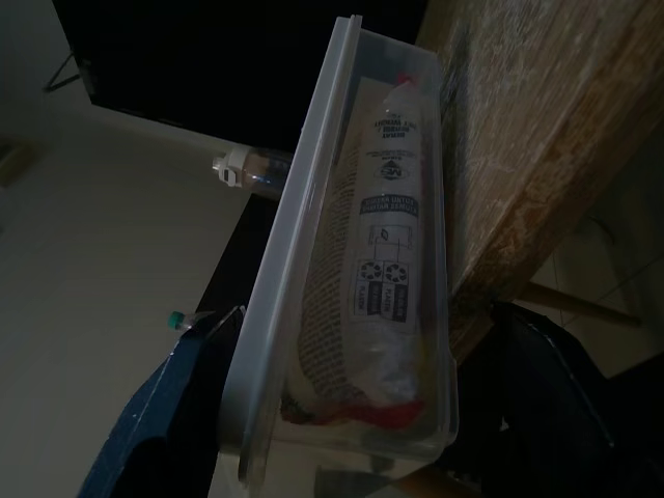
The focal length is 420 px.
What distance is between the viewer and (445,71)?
21.9cm

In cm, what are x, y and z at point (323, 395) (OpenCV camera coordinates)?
(-0.3, 3.9, 10.9)

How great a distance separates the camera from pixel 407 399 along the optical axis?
0.107m

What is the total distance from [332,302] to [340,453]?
0.038 meters

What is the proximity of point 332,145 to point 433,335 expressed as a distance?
0.067 m

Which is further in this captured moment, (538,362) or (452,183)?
(452,183)

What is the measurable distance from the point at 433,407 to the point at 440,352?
1.4cm

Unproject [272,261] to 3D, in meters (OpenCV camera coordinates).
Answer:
(-0.015, 0.005, 0.104)

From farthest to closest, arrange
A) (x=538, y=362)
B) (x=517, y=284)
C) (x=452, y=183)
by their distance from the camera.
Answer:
(x=452, y=183)
(x=517, y=284)
(x=538, y=362)

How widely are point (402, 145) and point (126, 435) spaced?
0.392 feet

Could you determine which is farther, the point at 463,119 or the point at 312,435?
the point at 463,119

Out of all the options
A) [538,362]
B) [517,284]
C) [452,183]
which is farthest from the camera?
[452,183]

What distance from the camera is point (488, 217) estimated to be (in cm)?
11.7

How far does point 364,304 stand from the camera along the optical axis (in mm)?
105

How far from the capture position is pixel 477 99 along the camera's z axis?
0.580ft

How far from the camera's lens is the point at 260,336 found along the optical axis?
0.089 metres

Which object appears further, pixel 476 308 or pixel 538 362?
pixel 476 308

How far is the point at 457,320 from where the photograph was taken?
0.119 m

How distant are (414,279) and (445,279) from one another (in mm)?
11

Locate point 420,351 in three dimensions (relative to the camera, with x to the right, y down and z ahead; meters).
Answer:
(0.023, 0.028, 0.111)

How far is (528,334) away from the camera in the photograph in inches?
3.52

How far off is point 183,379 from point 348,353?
0.046 meters

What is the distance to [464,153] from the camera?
0.573 ft
